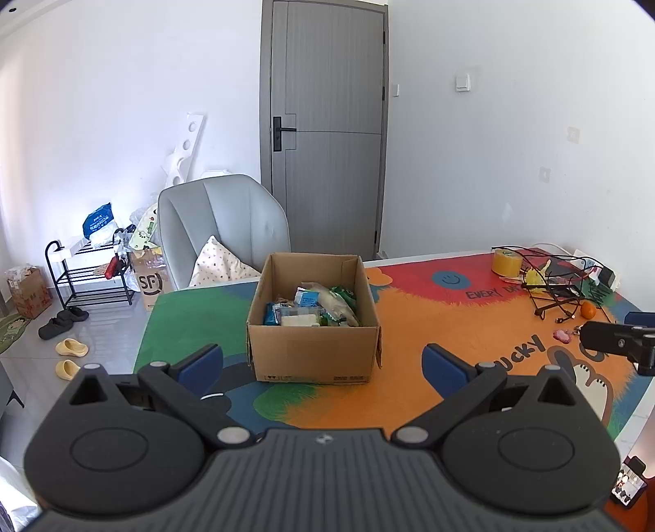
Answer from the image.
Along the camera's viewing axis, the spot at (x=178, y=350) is 414 mm out.
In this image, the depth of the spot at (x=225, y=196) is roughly 944 mm.
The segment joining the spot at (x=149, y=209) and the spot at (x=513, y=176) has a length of 1702 mm.
